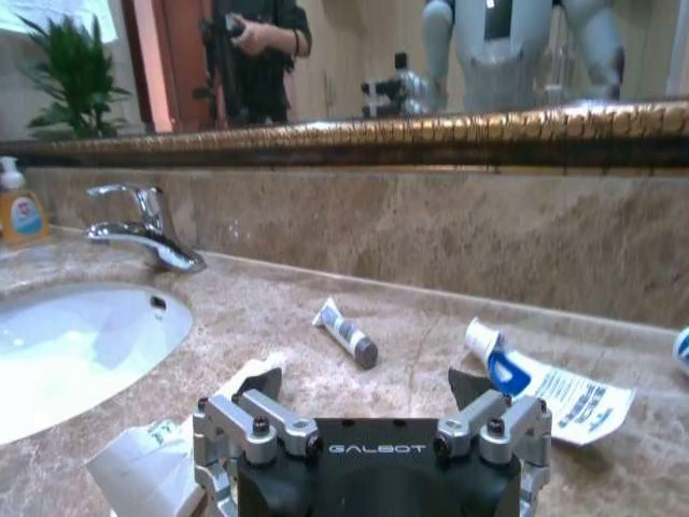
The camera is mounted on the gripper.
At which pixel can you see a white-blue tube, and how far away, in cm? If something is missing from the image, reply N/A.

column 549, row 381, 29 cm

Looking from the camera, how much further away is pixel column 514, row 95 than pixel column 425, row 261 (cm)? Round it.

by 57 cm

